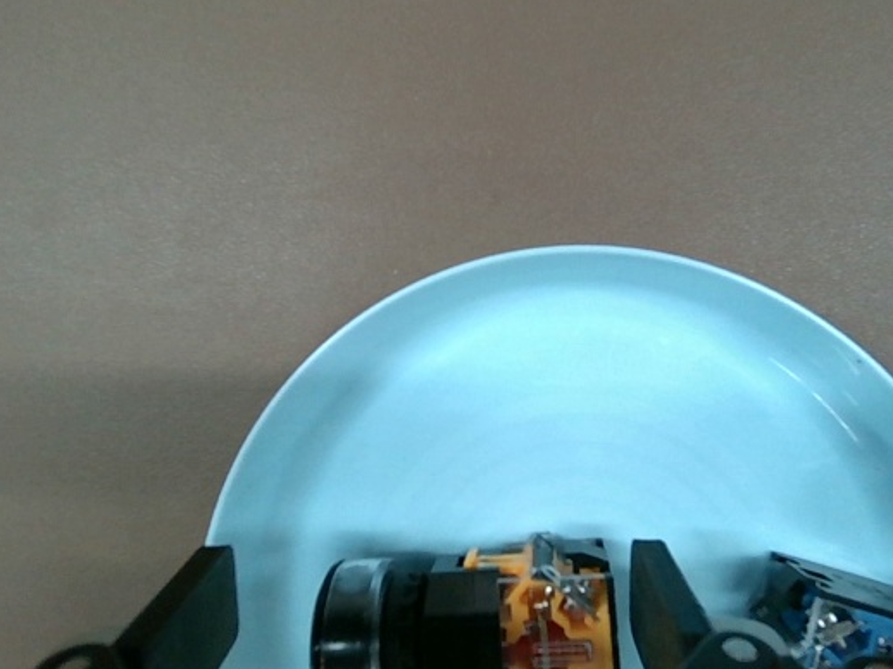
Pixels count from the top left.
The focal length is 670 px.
<question>Which way is the light blue plate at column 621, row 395 from the gripper, left or right? Reply in plain English.</question>
<answer>Right for the light blue plate.</answer>
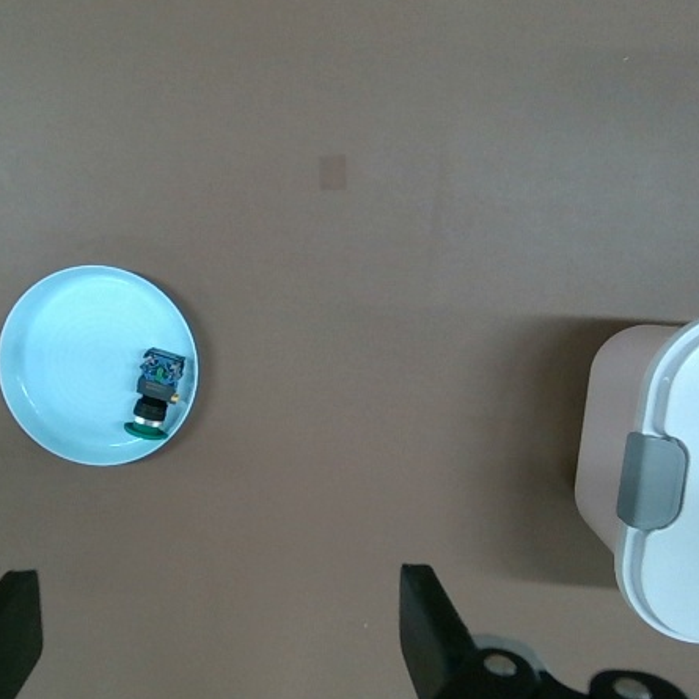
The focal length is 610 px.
<question>Which way is the light blue plate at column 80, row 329 from the gripper, left or right? Reply in plain English.</question>
<answer>Left for the light blue plate.</answer>
